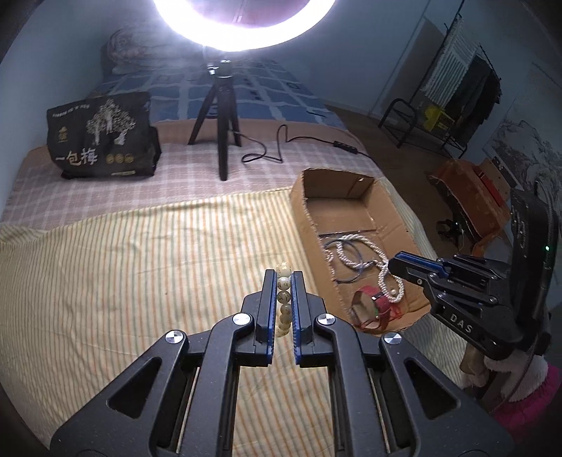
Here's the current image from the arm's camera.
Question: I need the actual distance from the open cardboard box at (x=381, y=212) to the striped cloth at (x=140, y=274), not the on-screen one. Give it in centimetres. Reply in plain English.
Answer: Around 39.8 cm.

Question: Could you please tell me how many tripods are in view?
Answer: Just one.

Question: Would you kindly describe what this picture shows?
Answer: A black gripper holds a string of pale beads above a striped cloth, with an open box of jewellery, a dark bag, a lit ring light on a tripod and a second black gripper nearby.

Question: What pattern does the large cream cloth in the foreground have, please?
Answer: Thin stripes.

